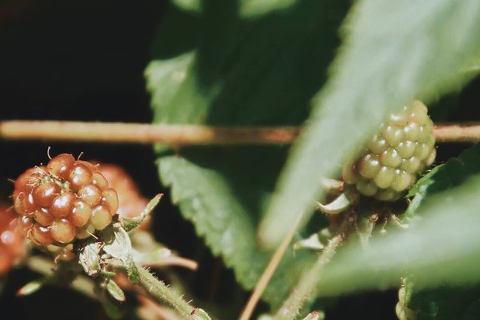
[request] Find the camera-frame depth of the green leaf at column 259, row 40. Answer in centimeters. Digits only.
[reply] 23.5
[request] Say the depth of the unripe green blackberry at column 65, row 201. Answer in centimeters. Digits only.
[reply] 18.9
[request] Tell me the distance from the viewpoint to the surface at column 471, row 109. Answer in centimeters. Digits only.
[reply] 23.6
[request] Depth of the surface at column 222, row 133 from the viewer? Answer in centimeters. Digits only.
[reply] 23.2
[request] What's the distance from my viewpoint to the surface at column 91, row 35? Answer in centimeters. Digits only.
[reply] 26.8
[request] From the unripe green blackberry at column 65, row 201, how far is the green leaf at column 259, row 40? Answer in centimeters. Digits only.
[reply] 6.0
